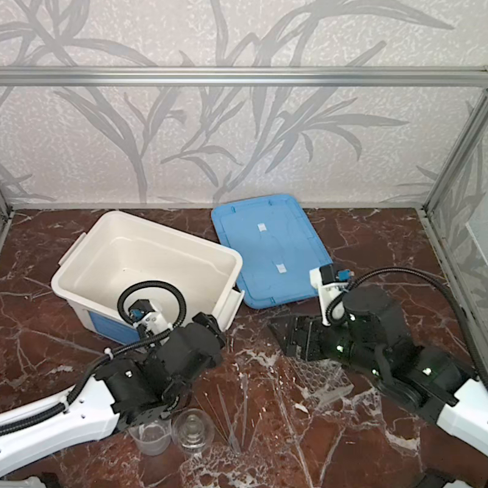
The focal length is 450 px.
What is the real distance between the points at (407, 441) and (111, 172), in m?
0.913
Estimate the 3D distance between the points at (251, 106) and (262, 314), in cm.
48.6
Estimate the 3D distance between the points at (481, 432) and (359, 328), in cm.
16.7
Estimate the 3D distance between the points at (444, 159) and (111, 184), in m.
0.882
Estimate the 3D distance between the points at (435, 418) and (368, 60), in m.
0.752
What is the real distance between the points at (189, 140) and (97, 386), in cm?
73.6
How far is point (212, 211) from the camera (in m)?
1.216
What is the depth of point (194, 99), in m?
1.033
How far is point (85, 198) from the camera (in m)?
1.259
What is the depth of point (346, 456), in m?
0.835
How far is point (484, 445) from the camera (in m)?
0.497
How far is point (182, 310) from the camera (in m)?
0.610
